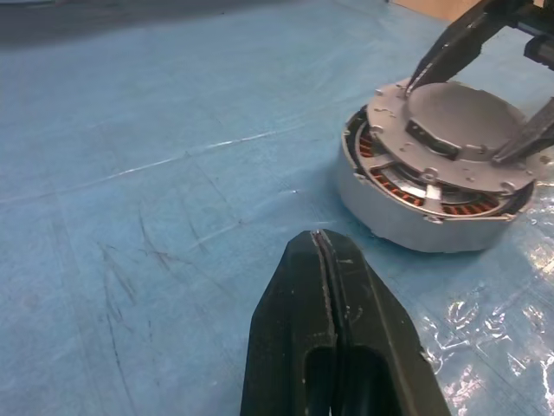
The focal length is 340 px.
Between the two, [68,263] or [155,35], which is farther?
[155,35]

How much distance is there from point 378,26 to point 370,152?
0.339m

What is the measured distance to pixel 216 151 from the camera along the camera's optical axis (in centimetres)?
22.6

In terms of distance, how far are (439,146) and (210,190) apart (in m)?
0.124

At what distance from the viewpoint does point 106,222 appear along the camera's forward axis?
180mm

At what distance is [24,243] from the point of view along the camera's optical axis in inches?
6.67

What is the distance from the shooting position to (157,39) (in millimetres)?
372

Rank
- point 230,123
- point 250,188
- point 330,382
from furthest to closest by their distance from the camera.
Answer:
1. point 230,123
2. point 250,188
3. point 330,382

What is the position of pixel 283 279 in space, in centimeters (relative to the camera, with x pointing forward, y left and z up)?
(7.5, -0.1, -1.5)

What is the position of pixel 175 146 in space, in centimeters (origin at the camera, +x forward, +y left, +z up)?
(22.8, 6.9, 4.3)

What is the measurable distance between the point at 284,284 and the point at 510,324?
131 millimetres

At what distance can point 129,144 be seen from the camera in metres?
0.230

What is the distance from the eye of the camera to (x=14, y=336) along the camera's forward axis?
13.6cm

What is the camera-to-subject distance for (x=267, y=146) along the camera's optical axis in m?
0.232

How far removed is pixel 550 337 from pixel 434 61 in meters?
0.149

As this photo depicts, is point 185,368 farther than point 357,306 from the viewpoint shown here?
Yes

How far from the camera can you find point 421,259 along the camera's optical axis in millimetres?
172

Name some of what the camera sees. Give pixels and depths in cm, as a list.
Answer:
- motor housing [407, 221]: 15.4 cm
- lid [450, 129]: 16.7 cm
